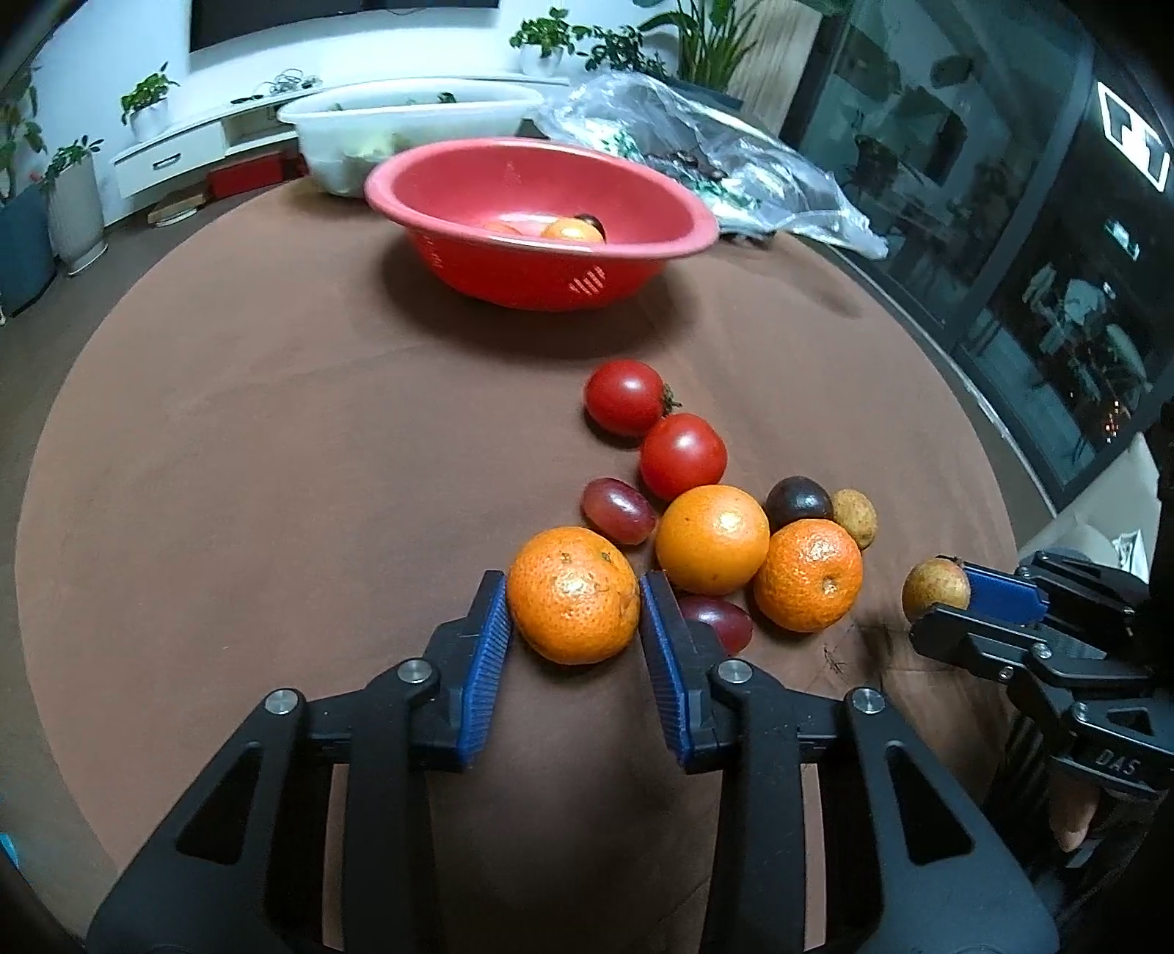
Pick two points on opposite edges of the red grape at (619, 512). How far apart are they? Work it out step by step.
Actual size ≈ 3.0 cm
Opposite edges: (589, 482), (645, 538)
Size in pixels = √((645 − 589)² + (538 − 482)²) = 79 px
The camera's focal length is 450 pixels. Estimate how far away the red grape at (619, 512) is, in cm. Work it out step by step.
Depth = focal length × actual size ÷ size in pixels = 450 × 3.0 ÷ 79 = 17.1 cm
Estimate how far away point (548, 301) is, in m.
0.231
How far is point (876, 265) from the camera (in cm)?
205.7
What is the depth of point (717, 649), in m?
0.087
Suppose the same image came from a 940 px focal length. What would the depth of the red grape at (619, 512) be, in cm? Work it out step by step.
Depth = focal length × actual size ÷ size in pixels = 940 × 3.0 ÷ 79 = 35.7 cm
